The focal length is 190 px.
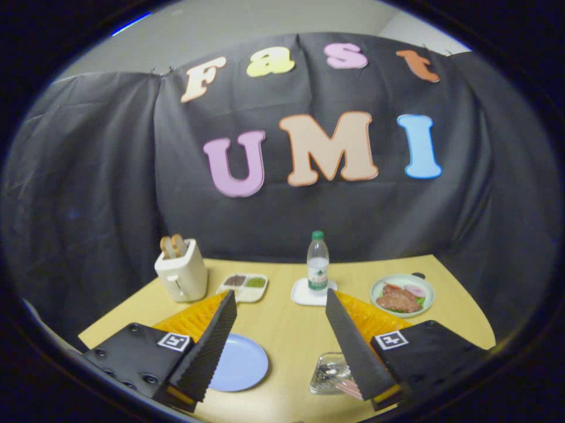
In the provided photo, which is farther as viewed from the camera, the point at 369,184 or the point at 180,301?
the point at 369,184

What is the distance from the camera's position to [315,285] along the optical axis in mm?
503

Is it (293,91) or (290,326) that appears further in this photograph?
(293,91)

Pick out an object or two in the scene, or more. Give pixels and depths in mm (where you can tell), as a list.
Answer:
- cream toaster [180, 276]: 490 mm
- white square coaster [310, 294]: 531 mm
- small white two-compartment dish [244, 286]: 591 mm
- pinkish handle [349, 387]

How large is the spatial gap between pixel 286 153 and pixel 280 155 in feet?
0.09

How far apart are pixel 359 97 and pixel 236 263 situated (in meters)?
0.94

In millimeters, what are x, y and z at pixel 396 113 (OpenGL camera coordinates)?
(436, 441, -552)

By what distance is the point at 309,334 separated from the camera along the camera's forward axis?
37.1 cm

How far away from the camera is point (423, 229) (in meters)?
0.62

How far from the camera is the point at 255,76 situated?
66.0 centimetres

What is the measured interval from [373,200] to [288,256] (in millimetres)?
434

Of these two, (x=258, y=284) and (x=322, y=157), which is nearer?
(x=258, y=284)

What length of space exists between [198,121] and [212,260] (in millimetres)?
765

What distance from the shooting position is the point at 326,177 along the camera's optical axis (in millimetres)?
682

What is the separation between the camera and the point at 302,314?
1.490 ft

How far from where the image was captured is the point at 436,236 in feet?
1.98

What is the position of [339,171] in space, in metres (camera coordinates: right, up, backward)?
(0.205, 0.169, -0.666)

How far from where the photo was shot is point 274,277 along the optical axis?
2.163 feet
